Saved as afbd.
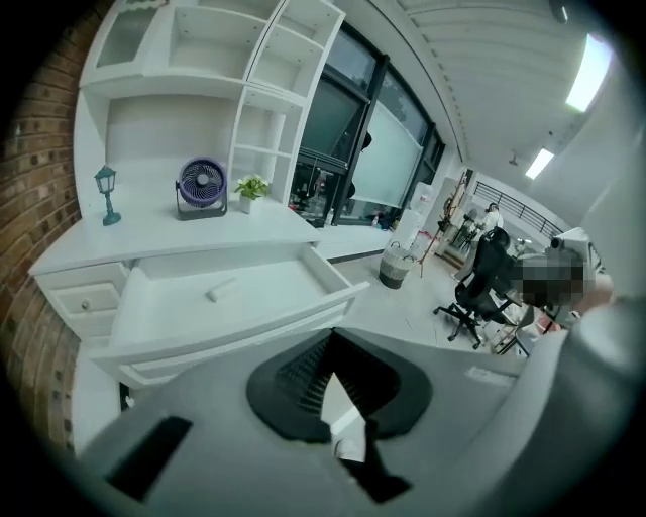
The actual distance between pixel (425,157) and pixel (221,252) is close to 11.0 feet.
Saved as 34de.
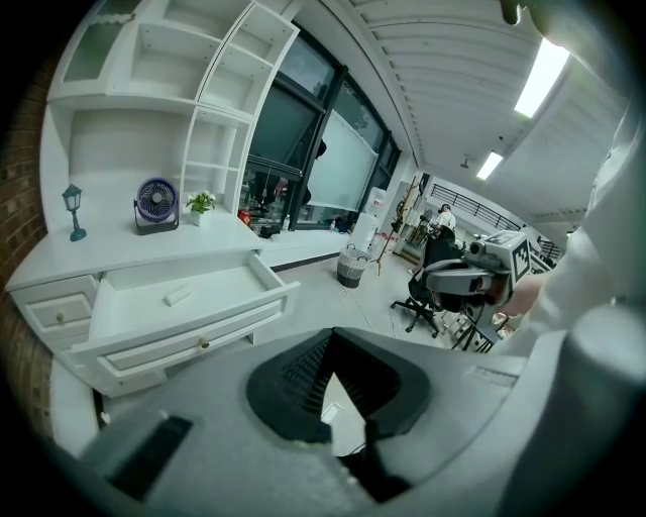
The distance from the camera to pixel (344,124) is 5.5 feet.
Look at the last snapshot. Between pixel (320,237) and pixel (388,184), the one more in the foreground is pixel (320,237).
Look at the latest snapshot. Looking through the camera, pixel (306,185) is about 5.6 feet away.
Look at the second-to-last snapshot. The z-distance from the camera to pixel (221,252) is 1.3 feet.
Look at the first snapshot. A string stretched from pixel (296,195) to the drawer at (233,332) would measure 5.0 feet.
